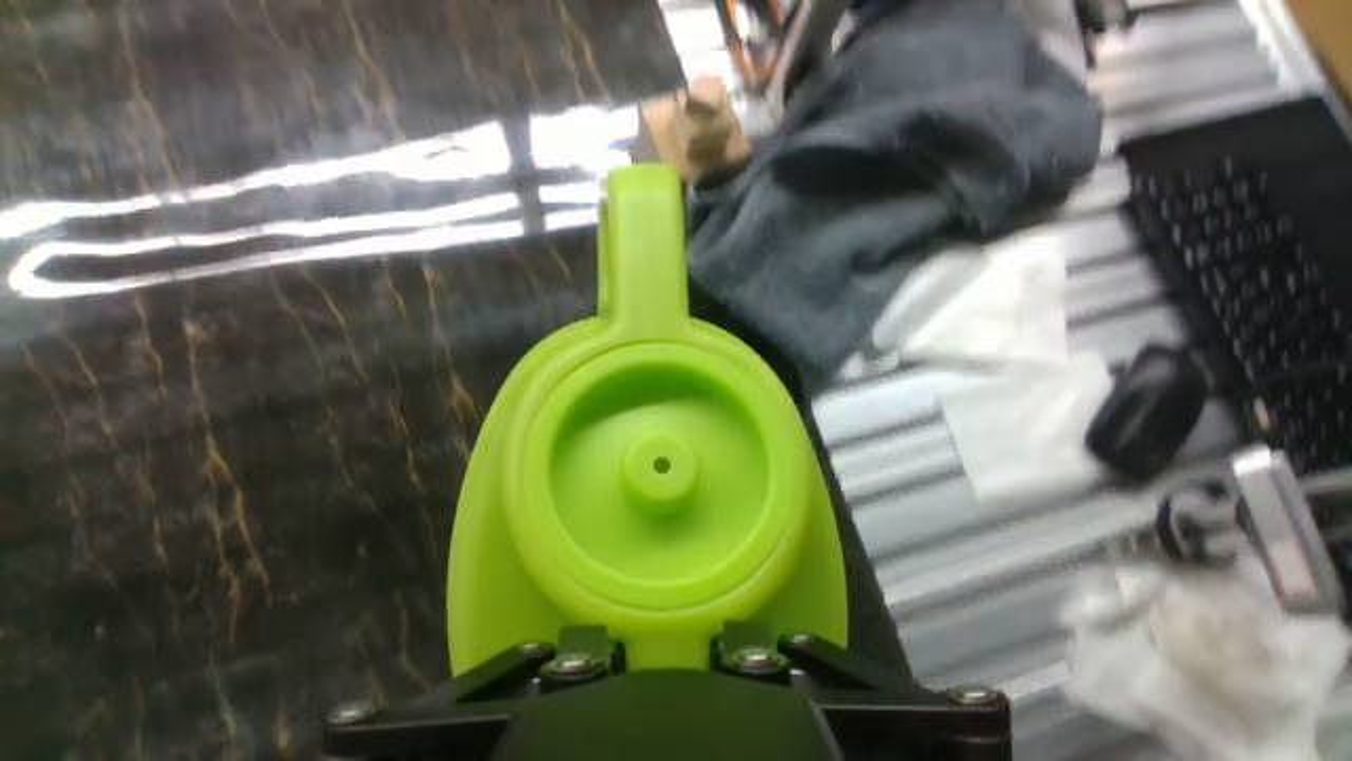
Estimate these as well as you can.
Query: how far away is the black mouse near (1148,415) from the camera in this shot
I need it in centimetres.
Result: Around 64.4 cm.
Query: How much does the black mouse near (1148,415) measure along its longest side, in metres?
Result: It measures roughly 0.098 m.
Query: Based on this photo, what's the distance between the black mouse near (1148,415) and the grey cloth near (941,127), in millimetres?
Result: It comes to 238 mm.
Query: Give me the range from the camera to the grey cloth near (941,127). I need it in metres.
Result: 0.624 m from the camera.
